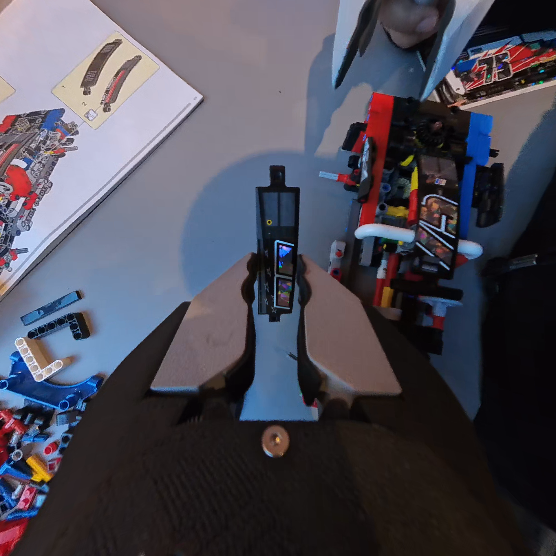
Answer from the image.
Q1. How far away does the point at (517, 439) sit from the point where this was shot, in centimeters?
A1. Roughly 19.1 centimeters

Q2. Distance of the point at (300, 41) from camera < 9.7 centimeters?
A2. No

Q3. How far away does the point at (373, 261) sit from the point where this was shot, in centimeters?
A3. Roughly 19.5 centimeters

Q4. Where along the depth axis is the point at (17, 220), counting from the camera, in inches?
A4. Roughly 7.8 inches

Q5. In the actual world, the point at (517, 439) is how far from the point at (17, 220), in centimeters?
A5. Roughly 45.4 centimeters

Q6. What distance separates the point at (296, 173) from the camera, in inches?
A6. Roughly 8.4 inches

